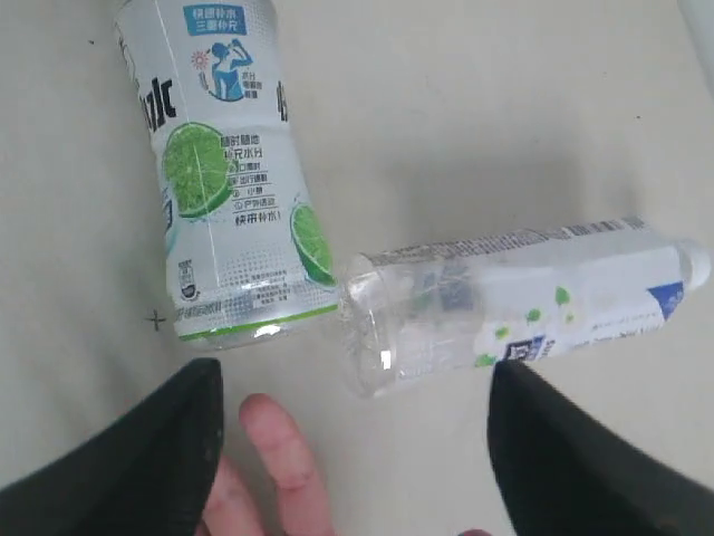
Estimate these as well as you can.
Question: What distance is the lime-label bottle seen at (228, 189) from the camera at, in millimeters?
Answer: It's about 211mm away.

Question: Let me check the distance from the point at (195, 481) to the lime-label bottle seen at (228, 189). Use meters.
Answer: It comes to 0.129m.

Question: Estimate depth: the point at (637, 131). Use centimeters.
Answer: It's about 35.8cm away.

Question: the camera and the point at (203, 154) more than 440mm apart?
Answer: No

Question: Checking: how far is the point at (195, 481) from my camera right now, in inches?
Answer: That's 4.0in.

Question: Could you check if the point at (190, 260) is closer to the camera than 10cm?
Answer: No

